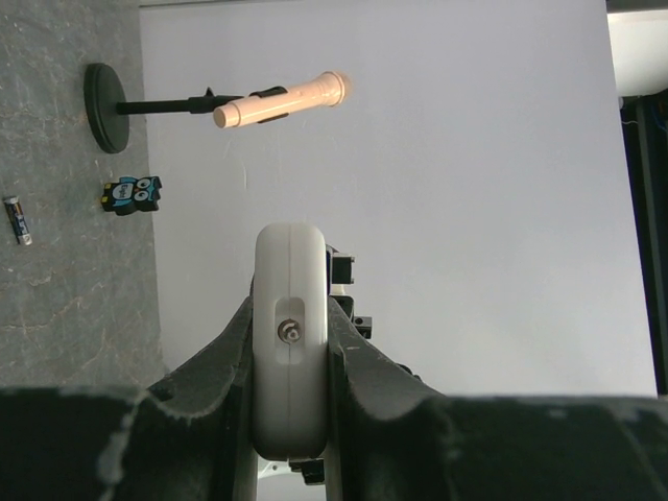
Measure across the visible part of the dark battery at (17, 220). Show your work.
Actual span ≈ 4.3 cm
Opposite edges: (9, 196), (25, 244)
Span in pixels = √((25 - 9)² + (244 - 196)²) = 51 px
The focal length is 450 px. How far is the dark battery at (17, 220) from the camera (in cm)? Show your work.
Distance from the camera = focal length × actual span / span in pixels = 450 × 4.3 / 51 = 37.9 cm
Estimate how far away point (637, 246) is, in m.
0.874
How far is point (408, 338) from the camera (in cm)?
85.9
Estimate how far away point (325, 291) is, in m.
0.113
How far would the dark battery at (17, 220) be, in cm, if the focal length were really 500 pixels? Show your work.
Distance from the camera = focal length × actual span / span in pixels = 500 × 4.3 / 51 = 42.2 cm
